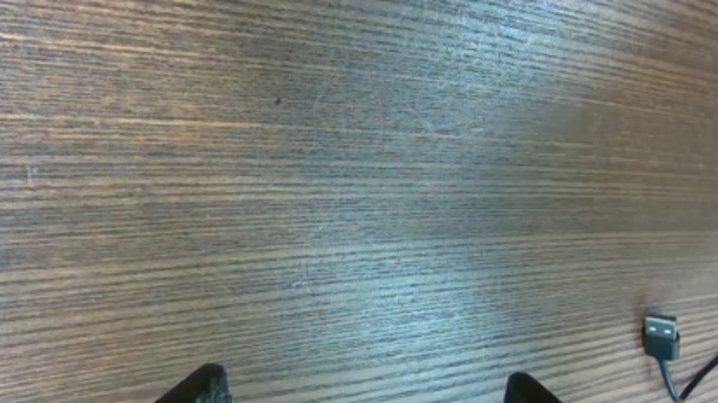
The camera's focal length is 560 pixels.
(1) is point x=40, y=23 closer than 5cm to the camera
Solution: no
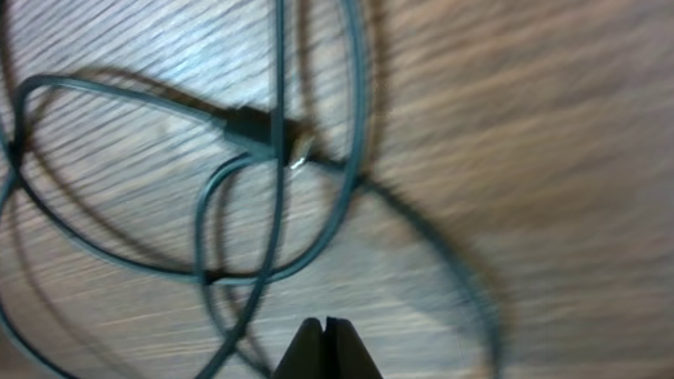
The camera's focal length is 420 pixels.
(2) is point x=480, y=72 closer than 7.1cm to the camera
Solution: no
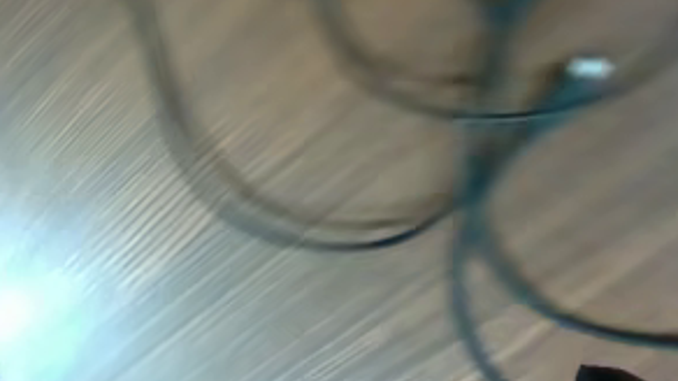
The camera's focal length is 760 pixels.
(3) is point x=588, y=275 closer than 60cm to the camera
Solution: yes
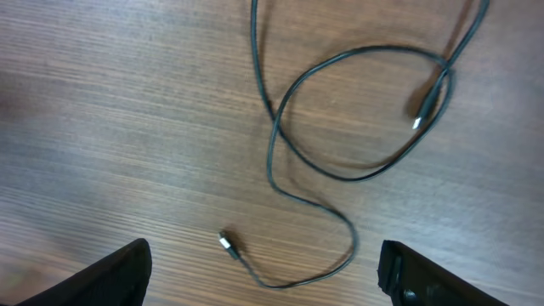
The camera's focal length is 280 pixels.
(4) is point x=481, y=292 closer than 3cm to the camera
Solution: no
